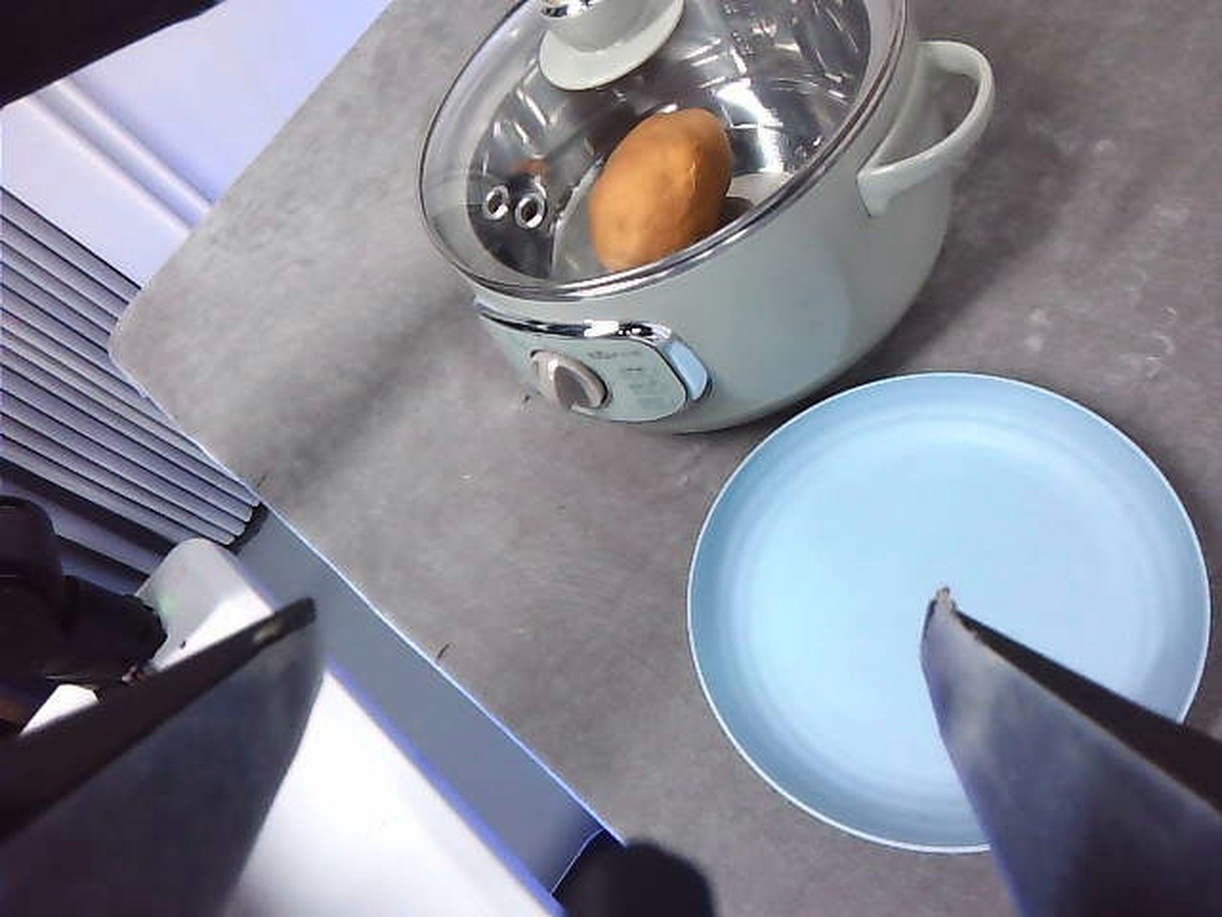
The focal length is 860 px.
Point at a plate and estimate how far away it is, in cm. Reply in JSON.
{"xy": [978, 486], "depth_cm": 38.2}
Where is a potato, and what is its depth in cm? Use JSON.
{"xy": [659, 190], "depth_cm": 41.3}
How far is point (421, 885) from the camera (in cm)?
42.2
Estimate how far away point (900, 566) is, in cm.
38.1
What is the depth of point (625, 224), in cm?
41.6
